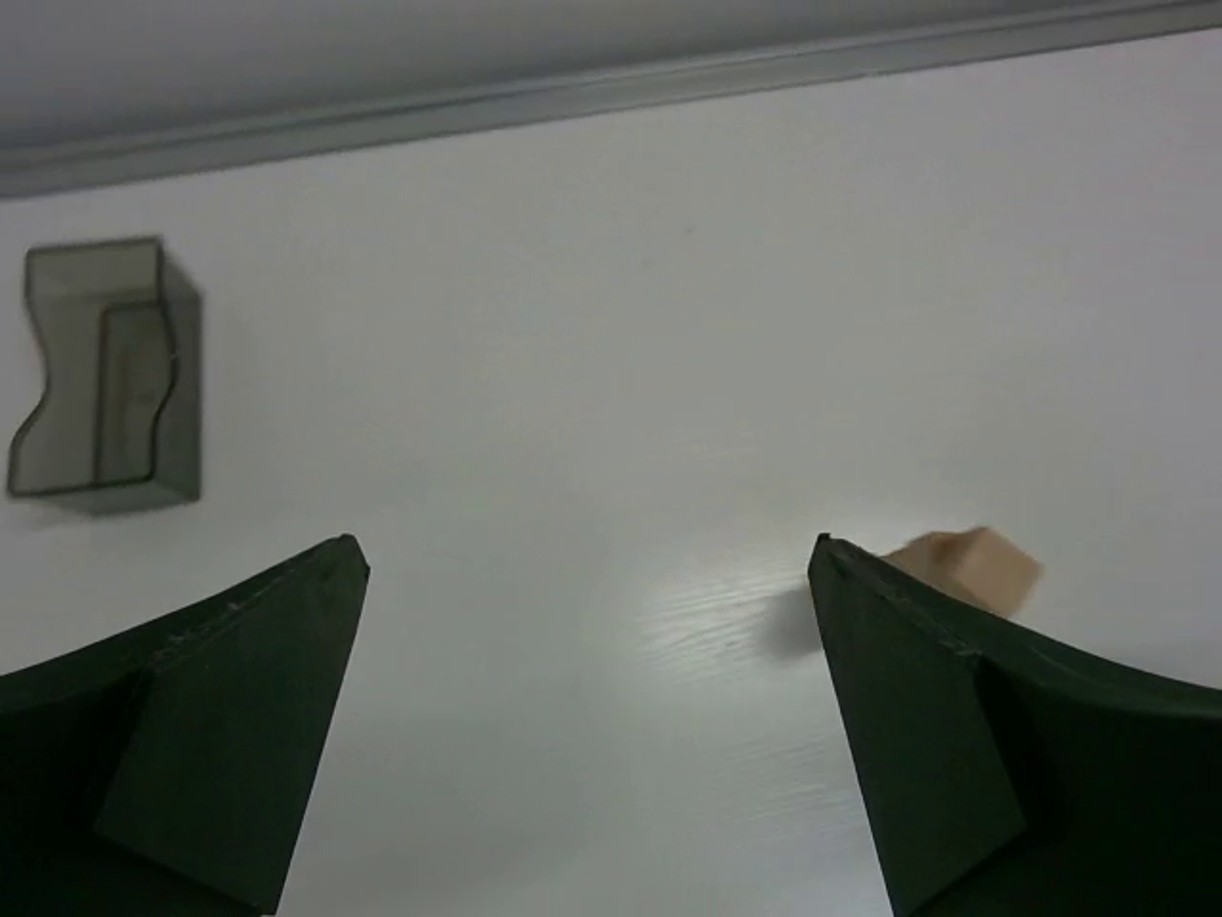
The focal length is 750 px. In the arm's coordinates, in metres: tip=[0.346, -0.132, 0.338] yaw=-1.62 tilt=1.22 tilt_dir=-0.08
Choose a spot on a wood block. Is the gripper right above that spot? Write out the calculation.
Wood block: at (974, 564)
Going straight down, the gripper lands at: (572, 674)
Offset right in the picture ≈ 0.167 m
Offset up in the picture ≈ 0.029 m
Picture right, in the arm's axes = (cos(yaw), sin(yaw)) = (cos(-1.62), sin(-1.62)) = (-0.049, -0.999)
Picture up, in the arm's axes = (-sin(yaw), cos(yaw)) = (0.999, -0.049)
Move = offset right · picture right + offset up · picture up = 0.167 · (-0.049, -0.999) + 0.029 · (0.999, -0.049) = (0.021, -0.168) m
Target = tip + move = (0.346, -0.132) + (0.021, -0.168) = (0.367, -0.300) m
Distance to move = √(0.021² + (-0.168)²) = 0.169 m
Lined up (within 0.02 m)? 0.169 ≥ 0.02, so no
